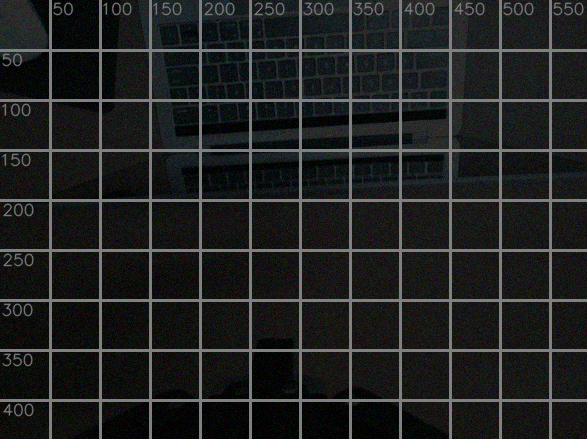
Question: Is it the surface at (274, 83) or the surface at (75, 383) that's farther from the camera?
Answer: the surface at (75, 383)

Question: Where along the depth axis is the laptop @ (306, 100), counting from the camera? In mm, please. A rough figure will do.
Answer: 364 millimeters

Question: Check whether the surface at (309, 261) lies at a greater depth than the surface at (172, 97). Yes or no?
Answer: yes

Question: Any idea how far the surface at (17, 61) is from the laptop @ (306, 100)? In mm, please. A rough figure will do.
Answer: 275 millimeters

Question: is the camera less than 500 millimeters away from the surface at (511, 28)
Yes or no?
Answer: yes

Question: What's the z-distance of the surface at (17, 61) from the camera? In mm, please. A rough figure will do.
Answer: 353 millimeters

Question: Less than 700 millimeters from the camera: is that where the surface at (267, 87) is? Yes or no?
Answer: yes

